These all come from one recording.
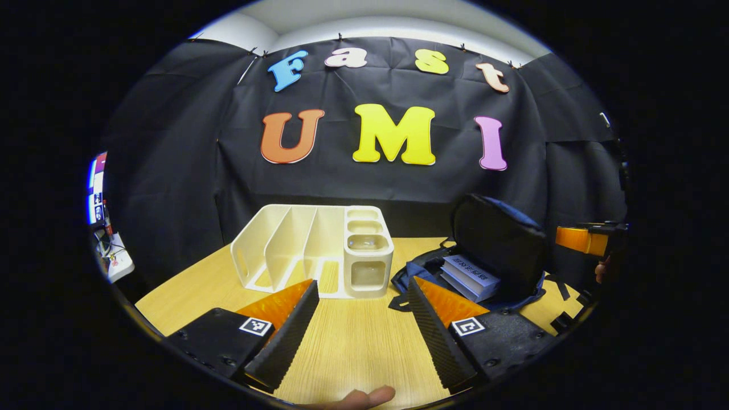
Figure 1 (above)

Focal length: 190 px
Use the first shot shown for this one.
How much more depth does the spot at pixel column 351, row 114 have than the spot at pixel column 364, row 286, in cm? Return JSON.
{"value_cm": 34.5}
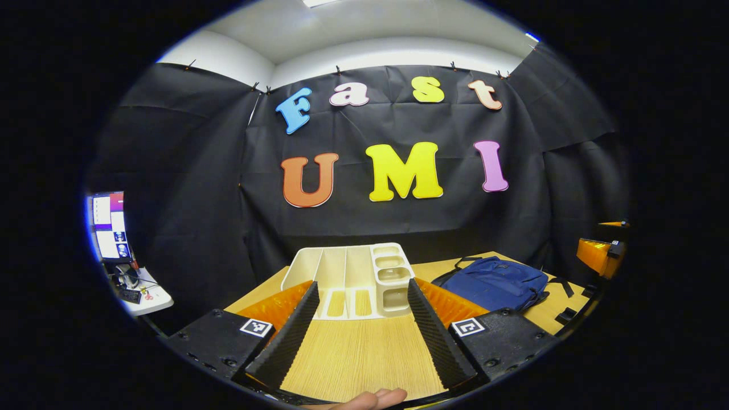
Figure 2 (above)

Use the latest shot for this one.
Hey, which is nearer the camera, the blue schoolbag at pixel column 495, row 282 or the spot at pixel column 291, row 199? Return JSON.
{"value": "blue schoolbag at pixel column 495, row 282"}
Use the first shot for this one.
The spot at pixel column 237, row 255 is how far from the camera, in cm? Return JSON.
{"value_cm": 30.9}
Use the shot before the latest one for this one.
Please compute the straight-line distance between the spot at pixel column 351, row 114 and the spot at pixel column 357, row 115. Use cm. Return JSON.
{"value_cm": 3.0}
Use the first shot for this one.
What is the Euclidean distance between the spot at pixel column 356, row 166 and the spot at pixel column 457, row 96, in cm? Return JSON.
{"value_cm": 66.9}
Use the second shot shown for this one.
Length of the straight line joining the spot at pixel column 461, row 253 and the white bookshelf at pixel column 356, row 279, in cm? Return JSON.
{"value_cm": 55.1}
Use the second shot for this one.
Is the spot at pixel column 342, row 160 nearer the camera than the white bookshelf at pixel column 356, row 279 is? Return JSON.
{"value": false}
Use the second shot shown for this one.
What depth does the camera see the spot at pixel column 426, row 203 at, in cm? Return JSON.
{"value_cm": 80.3}
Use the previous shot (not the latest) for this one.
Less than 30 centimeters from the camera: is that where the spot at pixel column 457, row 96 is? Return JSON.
{"value": false}
